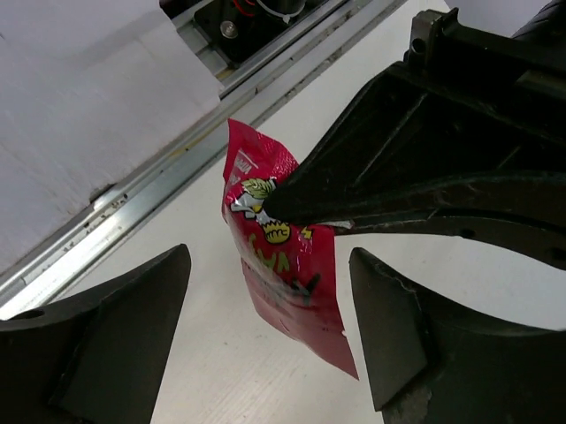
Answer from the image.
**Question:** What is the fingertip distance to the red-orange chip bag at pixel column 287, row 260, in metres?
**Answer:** 0.022

